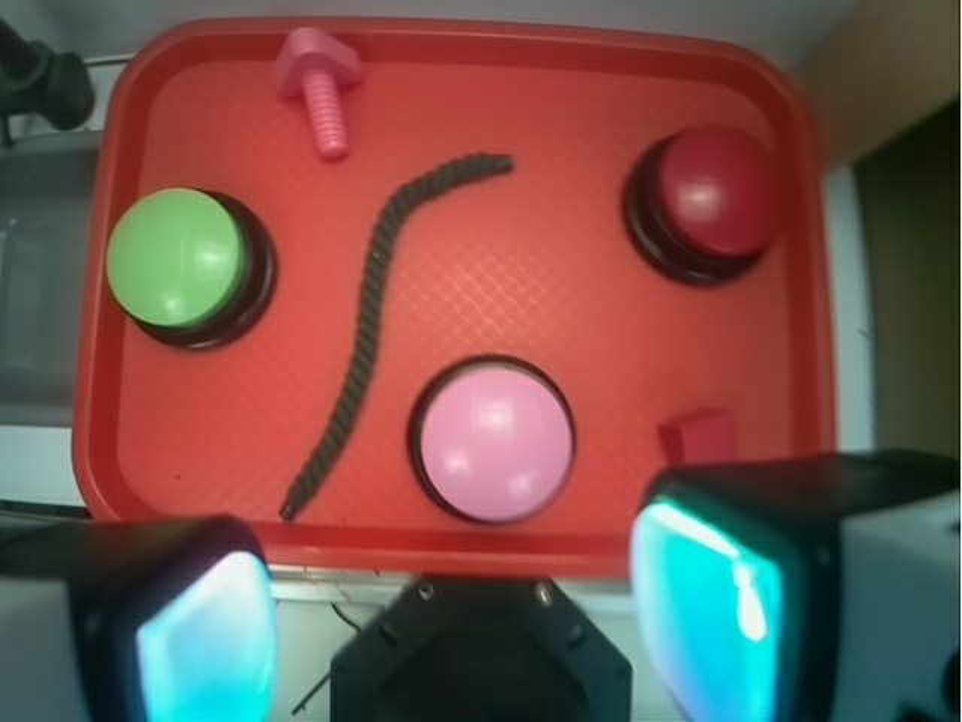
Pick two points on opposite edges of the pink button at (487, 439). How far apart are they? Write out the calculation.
True size ≈ 8.0 cm
Endpoints: (409, 439), (574, 439)
Size in pixels = 574 - 409 = 165 px
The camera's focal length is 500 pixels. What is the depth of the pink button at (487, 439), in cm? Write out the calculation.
Depth = focal length * true size / size in pixels = 500 * 8.0 / 165 = 24.2 cm
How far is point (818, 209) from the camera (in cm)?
26.9
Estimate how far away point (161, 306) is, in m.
0.240
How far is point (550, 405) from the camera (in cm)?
23.5
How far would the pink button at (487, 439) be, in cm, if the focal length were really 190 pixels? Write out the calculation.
Depth = focal length * true size / size in pixels = 190 * 8.0 / 165 = 9.2 cm
